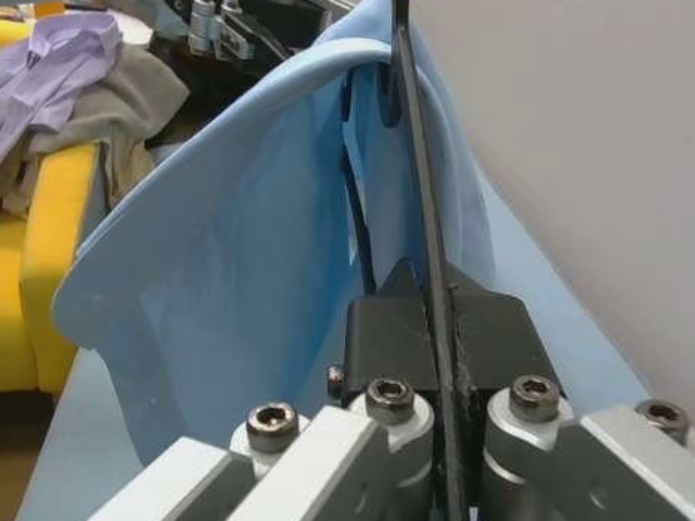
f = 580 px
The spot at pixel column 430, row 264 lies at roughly 16 cm from the camera.
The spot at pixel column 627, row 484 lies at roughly 9 cm from the camera.
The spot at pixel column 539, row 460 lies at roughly 11 cm from the camera.
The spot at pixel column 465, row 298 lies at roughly 15 cm from the camera.
